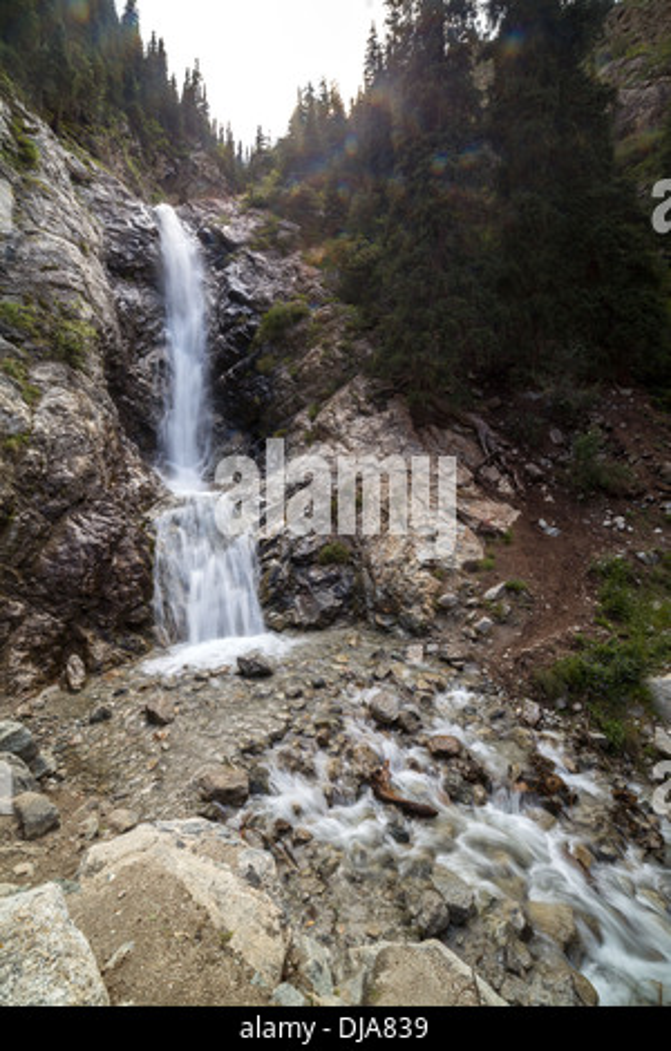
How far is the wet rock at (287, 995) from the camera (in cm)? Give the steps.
Endpoints: (270, 999), (308, 1001)
Actual size ≈ 25.7 cm
Apparent size = √((308 − 270)² + (1001 − 999)²) = 38 px
Focal length ≈ 420 px
Distance from the camera = focal length × actual size ÷ apparent size = 420 × 25.7 ÷ 38 = 284.1 cm
